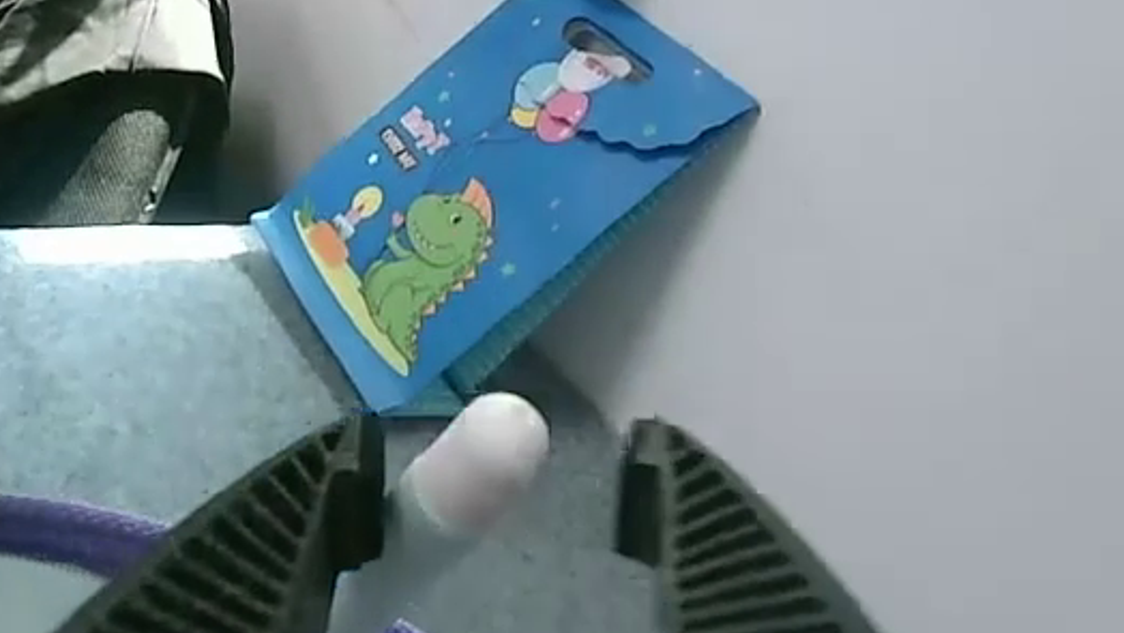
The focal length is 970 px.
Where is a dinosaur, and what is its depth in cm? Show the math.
Pixel: (432, 265)
Edge pixels: (379, 327), (482, 184)
Apparent span = √((482 - 379)² + (327 - 184)²) = 176 px
Physical span ≈ 9.7 cm
Depth = focal length × physical span / apparent span = 970 × 9.7 / 176 = 53.5 cm
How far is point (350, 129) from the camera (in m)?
0.767
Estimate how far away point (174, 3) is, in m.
0.669
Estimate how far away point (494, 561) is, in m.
0.461
